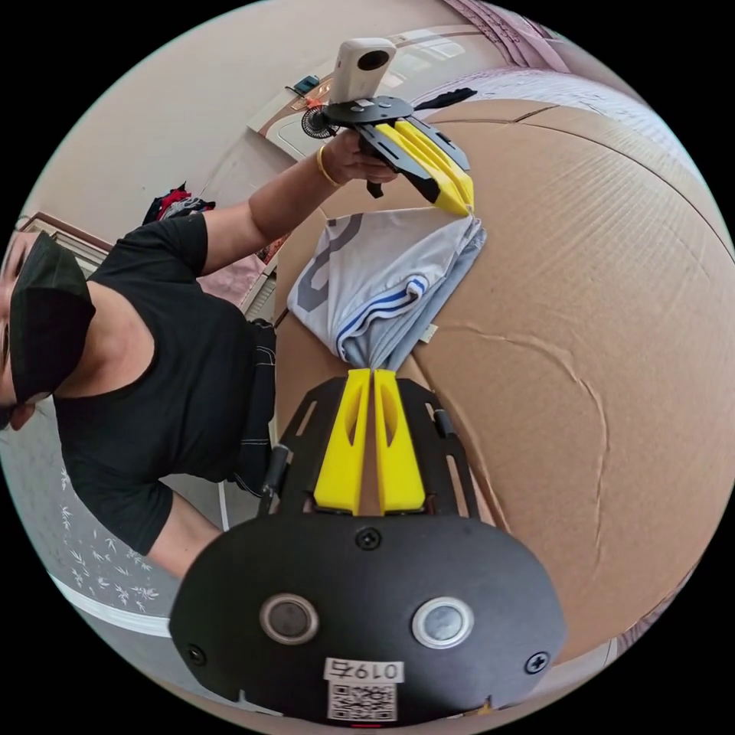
Which is at a greater distance from the camera, the point at (458, 277) or the point at (480, 358)?
the point at (458, 277)
Give me the range from the camera to the point at (394, 321). Report lengths in cm.
approximately 28.2 centimeters
The point at (186, 455) or the point at (559, 356), farther from camera?
the point at (186, 455)
What is the depth value of the point at (390, 213), in cm?
approximately 34.8 centimeters
